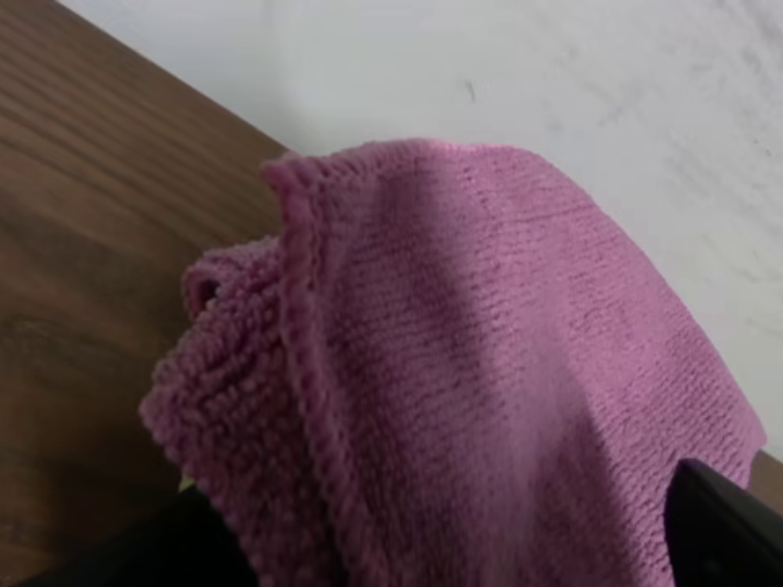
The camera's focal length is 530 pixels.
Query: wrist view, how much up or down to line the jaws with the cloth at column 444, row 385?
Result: Target offset 0.014 m up.
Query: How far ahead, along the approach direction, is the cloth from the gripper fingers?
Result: The cloth is 0.010 m ahead.
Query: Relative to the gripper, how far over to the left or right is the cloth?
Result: 0.004 m left, approximately.
